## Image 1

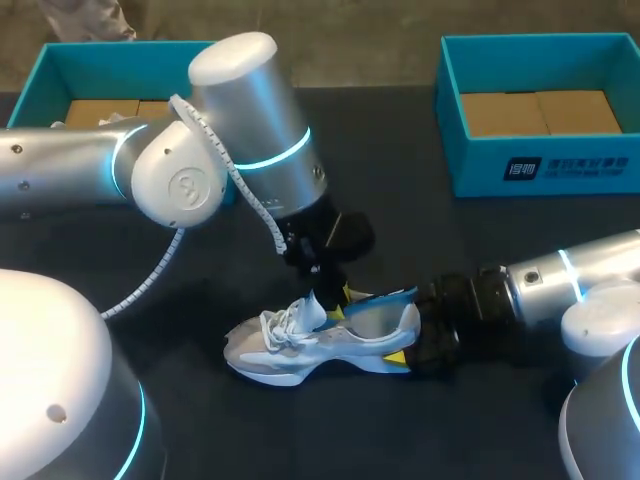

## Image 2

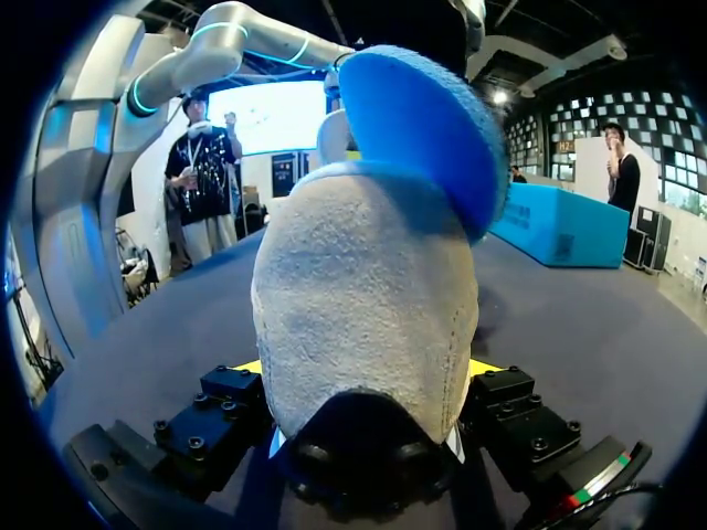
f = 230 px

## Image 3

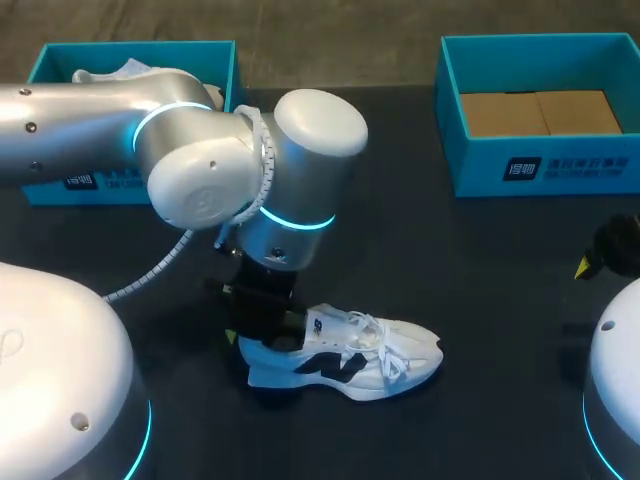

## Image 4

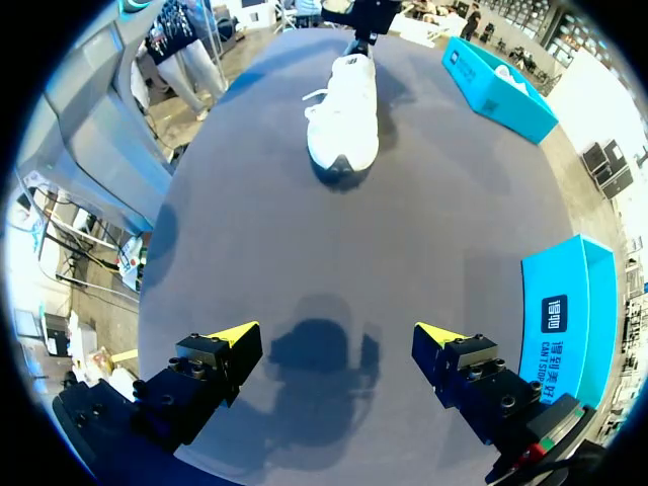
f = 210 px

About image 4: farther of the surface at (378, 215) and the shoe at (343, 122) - the surface at (378, 215)
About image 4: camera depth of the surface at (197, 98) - 118.2 cm
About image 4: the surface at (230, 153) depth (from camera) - 30.7 cm
